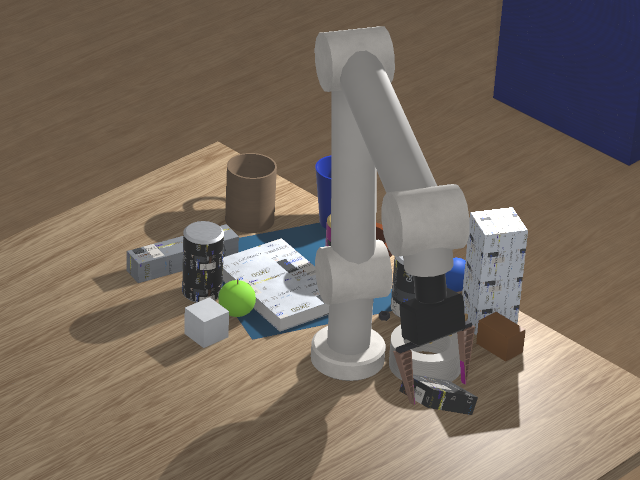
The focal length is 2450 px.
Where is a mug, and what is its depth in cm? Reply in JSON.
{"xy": [250, 192], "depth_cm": 413.5}
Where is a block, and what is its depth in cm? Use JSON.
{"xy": [500, 336], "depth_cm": 388.6}
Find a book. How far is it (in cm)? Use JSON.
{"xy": [278, 283], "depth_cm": 400.9}
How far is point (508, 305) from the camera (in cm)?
394.3
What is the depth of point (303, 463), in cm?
365.3
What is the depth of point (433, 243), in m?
3.330
